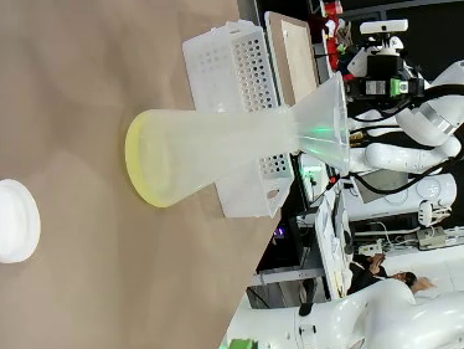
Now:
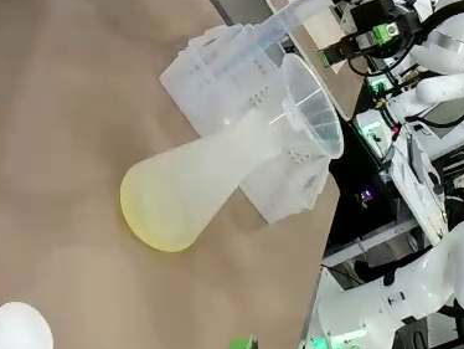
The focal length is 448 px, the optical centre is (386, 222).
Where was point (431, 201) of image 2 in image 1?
[340, 257]
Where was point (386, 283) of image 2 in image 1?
[301, 313]
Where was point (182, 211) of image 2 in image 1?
[181, 171]
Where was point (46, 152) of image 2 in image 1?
[82, 58]
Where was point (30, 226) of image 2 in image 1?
[47, 119]
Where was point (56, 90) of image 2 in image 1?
[107, 6]
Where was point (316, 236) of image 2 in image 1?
[256, 247]
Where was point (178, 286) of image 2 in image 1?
[146, 239]
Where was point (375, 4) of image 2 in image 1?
[391, 59]
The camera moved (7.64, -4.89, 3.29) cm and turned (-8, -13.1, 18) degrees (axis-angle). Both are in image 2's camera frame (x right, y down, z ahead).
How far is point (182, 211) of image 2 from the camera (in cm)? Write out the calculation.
Match in image 1: (181, 171)
Lens distortion: too large to triangulate
Depth by eye ≈ 40.7 cm
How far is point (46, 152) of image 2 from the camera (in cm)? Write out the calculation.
Match in image 1: (82, 58)
Lens distortion: too large to triangulate
Depth by eye ≈ 32.3 cm
